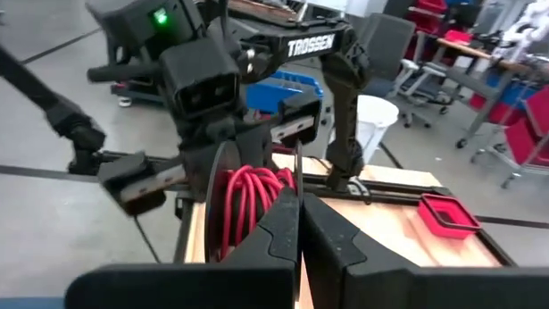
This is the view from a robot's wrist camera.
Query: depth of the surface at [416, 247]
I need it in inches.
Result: Estimated at 27 inches.
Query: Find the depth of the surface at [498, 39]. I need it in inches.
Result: Somewhere near 125 inches.
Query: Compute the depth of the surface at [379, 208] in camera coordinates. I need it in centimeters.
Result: Around 77 centimeters.
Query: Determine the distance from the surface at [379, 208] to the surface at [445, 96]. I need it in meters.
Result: The distance is about 4.20 meters.
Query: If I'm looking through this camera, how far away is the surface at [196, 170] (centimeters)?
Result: Somewhere near 21 centimeters.
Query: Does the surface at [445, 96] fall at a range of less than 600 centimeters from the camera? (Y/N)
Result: Y
